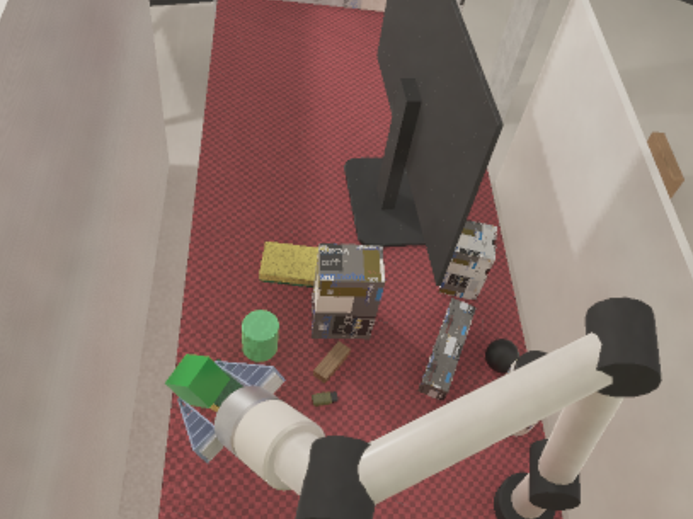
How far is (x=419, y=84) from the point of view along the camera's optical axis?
112.6 cm

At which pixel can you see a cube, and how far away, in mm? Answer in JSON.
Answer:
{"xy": [198, 380], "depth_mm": 830}

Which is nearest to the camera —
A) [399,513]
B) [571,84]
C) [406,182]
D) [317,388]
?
[399,513]

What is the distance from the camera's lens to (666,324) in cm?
124.9

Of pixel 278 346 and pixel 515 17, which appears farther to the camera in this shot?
pixel 515 17

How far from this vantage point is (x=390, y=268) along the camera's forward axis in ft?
4.137

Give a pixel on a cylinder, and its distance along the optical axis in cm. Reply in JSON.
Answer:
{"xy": [259, 336], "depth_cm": 107.6}

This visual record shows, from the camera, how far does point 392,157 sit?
4.004ft

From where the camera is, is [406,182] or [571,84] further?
[571,84]

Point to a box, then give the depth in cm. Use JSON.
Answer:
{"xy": [346, 290], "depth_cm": 104.6}

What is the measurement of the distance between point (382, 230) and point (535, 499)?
1.882 feet

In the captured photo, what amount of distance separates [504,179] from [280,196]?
1.060 m

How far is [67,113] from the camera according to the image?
106.6 cm

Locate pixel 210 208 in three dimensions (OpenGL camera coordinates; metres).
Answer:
(-0.243, 0.092, -1.295)

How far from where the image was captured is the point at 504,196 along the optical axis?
2.173 meters

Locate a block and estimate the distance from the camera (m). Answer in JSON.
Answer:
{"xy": [331, 363], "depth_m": 1.117}

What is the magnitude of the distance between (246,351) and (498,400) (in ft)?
1.887

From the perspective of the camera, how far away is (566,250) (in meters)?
1.701

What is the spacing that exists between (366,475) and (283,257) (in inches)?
25.61

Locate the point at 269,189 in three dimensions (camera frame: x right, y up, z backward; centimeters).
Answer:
(-14.2, 13.1, -133.7)

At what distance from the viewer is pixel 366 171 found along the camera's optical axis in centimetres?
138.1
